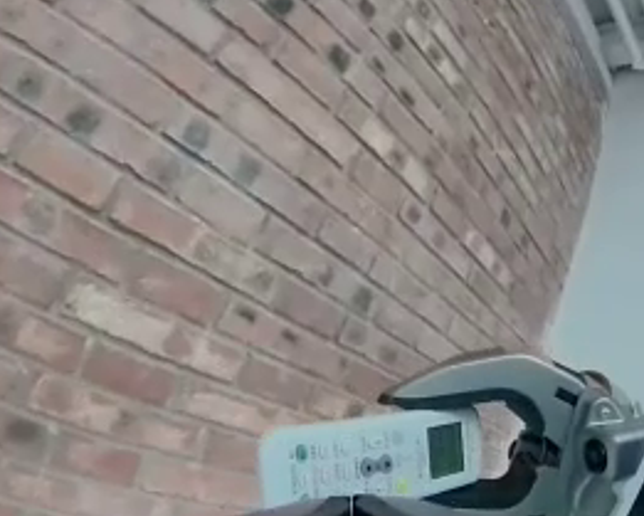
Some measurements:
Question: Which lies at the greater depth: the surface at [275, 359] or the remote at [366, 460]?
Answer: the surface at [275, 359]

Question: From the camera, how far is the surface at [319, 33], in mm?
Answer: 534 millimetres

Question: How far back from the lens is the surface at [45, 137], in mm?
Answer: 359 millimetres

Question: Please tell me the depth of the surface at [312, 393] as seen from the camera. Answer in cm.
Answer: 54.8 centimetres

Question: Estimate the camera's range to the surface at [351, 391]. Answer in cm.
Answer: 58.9 centimetres

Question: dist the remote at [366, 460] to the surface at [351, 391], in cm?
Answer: 44.0 centimetres

